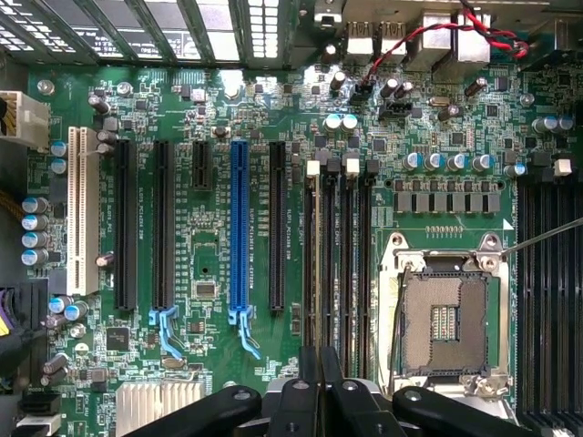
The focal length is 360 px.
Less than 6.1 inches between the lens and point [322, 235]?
No.
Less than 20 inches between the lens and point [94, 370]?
Yes.
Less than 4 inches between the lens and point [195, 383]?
No.
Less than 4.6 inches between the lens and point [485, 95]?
No.
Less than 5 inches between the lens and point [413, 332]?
No.
